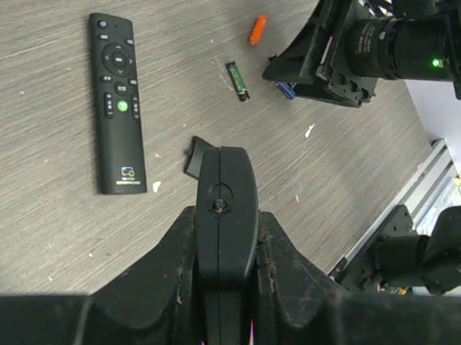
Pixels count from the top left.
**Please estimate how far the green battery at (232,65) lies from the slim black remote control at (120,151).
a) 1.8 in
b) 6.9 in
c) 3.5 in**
b

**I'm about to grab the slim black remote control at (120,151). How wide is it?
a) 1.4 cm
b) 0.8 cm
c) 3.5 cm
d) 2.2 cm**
c

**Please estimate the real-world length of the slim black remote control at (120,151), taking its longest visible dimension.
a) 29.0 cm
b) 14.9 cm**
b

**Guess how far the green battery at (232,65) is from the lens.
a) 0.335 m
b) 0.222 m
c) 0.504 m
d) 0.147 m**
c

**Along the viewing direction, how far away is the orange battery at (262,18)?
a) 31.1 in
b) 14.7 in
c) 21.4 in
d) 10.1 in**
c

